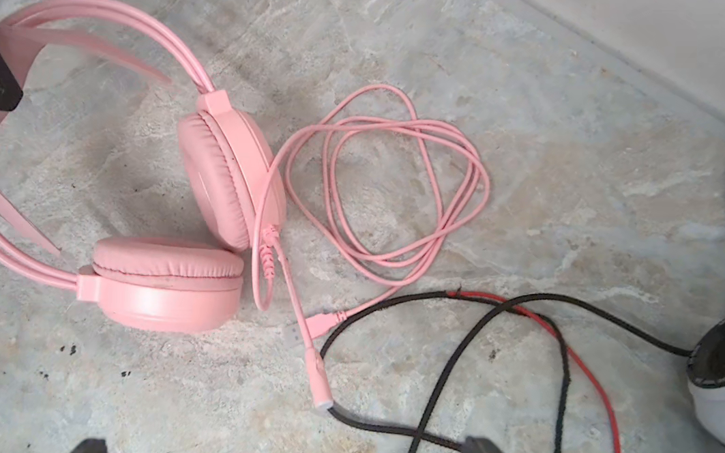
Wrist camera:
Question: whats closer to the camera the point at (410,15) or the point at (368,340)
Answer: the point at (368,340)

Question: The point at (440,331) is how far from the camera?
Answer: 370 mm

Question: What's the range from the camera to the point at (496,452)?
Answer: 91 mm

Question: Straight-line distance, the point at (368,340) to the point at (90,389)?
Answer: 214 mm

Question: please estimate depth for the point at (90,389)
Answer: 322 mm

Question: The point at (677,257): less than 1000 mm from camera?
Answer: yes

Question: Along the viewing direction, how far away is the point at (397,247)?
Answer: 387 mm

